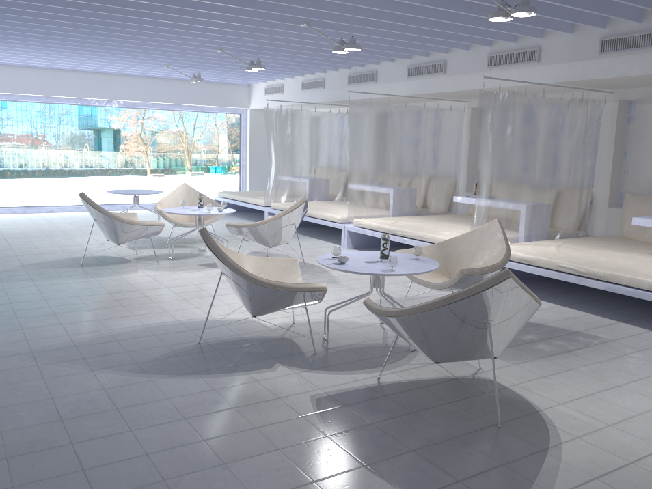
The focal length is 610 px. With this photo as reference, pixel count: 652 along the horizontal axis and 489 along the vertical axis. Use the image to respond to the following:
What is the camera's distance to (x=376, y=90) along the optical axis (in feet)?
28.4

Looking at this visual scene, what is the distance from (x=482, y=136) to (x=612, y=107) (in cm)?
199

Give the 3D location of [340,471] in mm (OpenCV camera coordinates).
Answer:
(56, 913, 2443)

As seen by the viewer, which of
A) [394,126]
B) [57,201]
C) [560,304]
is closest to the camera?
[560,304]

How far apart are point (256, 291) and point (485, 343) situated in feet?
4.47

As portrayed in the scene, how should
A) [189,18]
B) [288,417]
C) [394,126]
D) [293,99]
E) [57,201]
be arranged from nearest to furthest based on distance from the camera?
1. [288,417]
2. [189,18]
3. [394,126]
4. [293,99]
5. [57,201]

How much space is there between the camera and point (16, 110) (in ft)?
37.8

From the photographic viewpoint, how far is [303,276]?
6.06 metres

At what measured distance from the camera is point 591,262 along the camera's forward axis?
198 inches

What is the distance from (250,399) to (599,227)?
5.30m

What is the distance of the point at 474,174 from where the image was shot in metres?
8.71

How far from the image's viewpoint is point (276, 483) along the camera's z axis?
2.34 m

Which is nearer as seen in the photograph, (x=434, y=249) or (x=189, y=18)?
(x=434, y=249)

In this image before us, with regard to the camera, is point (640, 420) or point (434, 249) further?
point (434, 249)

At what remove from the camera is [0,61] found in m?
9.71

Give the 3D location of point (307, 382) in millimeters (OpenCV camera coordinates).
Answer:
(-104, 762, 3345)

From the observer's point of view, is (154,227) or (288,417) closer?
(288,417)

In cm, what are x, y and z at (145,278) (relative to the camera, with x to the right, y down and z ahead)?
(-171, 33, 574)

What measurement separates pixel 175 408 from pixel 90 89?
353 inches

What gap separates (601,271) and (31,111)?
35.5 ft

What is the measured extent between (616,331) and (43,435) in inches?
152

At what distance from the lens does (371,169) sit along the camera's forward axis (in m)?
7.80

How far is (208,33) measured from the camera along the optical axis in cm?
649
